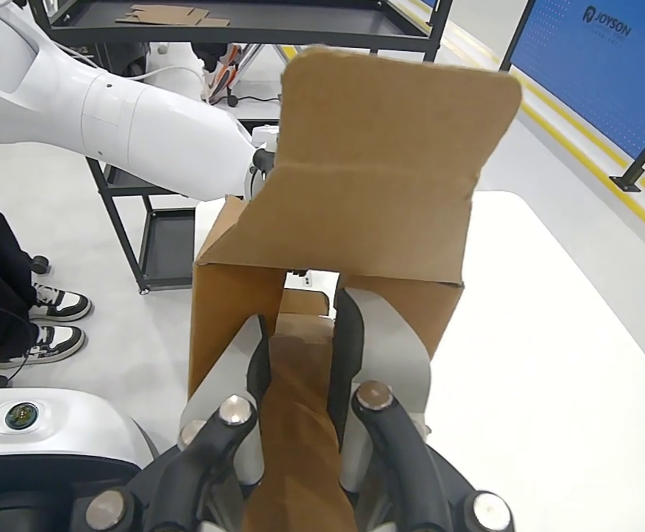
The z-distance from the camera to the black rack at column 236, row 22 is 81.8cm.
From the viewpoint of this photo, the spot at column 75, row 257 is 111.9cm away.
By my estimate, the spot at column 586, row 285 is 56.2cm from the camera.
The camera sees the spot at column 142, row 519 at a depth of 6.5cm.
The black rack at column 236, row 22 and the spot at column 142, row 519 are 97.3cm apart.
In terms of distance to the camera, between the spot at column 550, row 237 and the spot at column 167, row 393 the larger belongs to the spot at column 167, row 393.
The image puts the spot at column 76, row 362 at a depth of 87.1cm.
